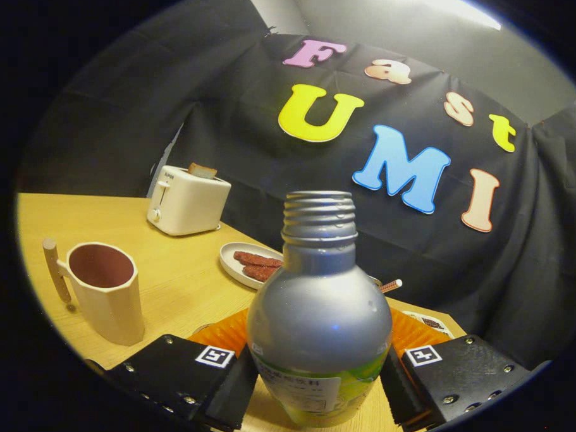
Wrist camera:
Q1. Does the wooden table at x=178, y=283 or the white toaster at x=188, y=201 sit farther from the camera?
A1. It would be the white toaster.

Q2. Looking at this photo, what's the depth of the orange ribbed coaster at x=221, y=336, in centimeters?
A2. 8.6 centimeters.

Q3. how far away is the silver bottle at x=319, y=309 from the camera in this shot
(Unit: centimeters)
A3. It's roughly 6.6 centimeters from the lens.

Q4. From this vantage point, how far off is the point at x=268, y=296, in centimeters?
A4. Estimated at 7.9 centimeters.

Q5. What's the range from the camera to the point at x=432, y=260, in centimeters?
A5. 59.4 centimeters.

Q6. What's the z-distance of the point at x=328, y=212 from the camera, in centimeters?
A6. It's roughly 7.4 centimeters from the lens.

